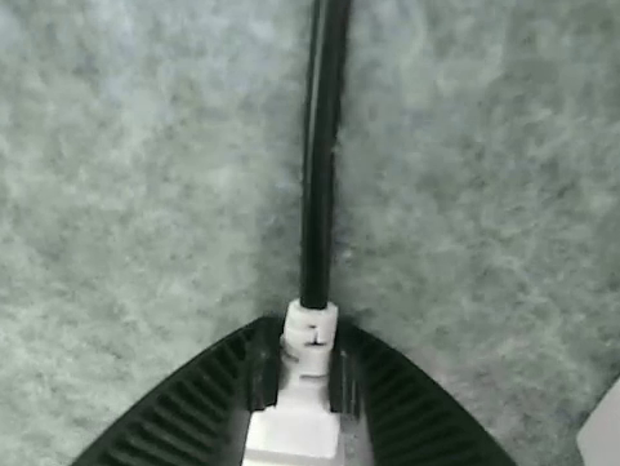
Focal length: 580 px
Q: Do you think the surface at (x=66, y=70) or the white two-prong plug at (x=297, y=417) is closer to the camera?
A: the surface at (x=66, y=70)
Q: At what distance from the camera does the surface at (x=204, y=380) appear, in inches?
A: approximately 4.0 in
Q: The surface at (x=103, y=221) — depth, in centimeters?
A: approximately 10.9 cm
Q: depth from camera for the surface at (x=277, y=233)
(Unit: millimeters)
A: approximately 108 mm
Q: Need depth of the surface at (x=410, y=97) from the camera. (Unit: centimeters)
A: approximately 9.5 cm
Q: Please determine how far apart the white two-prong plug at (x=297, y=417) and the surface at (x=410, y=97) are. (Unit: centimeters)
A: approximately 6.7 cm
